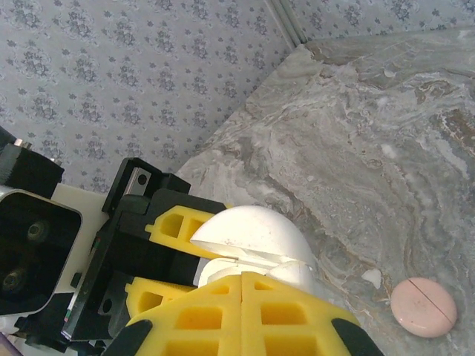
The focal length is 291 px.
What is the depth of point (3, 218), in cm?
9.5
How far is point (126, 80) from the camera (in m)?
0.654
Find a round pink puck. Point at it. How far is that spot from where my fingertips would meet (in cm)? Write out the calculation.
Where the fingertips would meet: at (241, 287), depth ≈ 9.3 cm
Round pink puck: at (423, 305), depth ≈ 24.7 cm
Ahead = object depth − fingertip depth = 24.7 − 9.3 = 15.4 cm
Right of the fingertips ≈ 15.8 cm
Down from the fingertips ≈ 7.5 cm
Distance = √(ahead² + right² + down²) = √(15.4² + 15.8² + 7.5²) = 23.3 cm
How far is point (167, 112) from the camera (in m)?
0.722
